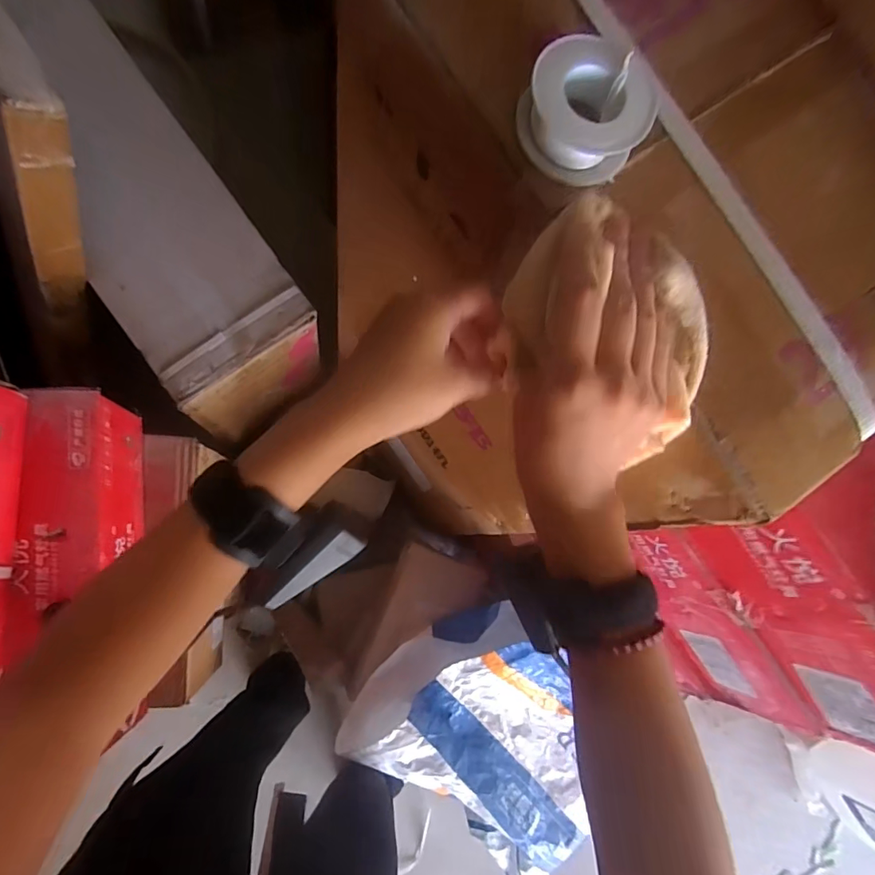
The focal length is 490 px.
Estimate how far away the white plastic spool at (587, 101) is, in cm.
25.4
